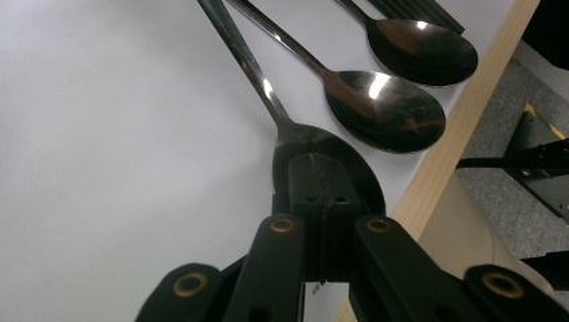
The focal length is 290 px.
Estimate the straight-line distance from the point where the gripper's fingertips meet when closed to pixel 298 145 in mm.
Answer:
21

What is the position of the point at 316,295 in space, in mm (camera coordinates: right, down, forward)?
(11, 48, 104)

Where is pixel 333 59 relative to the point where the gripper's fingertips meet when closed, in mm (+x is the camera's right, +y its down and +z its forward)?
(13, -54, 20)

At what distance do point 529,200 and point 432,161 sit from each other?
1.292m

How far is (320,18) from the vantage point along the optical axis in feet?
0.453

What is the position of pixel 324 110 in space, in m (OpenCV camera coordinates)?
(0.017, -0.022, 0.126)

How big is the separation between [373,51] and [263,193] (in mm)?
87

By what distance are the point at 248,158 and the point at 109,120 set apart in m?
0.051

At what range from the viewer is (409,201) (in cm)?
12.5

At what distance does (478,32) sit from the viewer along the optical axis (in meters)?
0.165

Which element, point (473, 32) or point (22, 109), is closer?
point (22, 109)

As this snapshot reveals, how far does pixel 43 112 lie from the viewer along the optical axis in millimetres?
97

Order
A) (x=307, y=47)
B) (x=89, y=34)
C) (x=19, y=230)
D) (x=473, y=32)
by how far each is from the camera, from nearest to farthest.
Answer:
(x=19, y=230)
(x=89, y=34)
(x=307, y=47)
(x=473, y=32)

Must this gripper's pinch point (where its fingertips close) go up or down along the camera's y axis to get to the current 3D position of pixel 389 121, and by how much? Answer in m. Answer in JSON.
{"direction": "up", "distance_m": 0.023}

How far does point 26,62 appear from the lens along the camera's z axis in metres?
0.100

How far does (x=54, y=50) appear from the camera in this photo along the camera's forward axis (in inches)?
4.06

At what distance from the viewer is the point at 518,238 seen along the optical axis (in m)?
1.038

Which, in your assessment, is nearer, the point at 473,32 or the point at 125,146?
the point at 125,146

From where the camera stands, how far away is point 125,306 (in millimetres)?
90

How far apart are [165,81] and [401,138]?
0.094 m

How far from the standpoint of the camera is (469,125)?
5.85 inches

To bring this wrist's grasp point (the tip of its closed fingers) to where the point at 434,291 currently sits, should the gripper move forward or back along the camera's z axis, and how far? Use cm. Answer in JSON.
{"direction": "back", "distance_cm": 6.4}

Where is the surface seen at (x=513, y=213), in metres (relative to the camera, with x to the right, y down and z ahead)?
(0.837, 0.194, 1.058)

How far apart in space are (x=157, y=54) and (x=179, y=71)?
0.035 ft

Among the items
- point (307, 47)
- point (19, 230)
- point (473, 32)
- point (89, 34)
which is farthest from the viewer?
point (473, 32)

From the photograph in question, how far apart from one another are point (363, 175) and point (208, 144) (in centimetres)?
5.7

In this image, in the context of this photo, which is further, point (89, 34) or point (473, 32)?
point (473, 32)
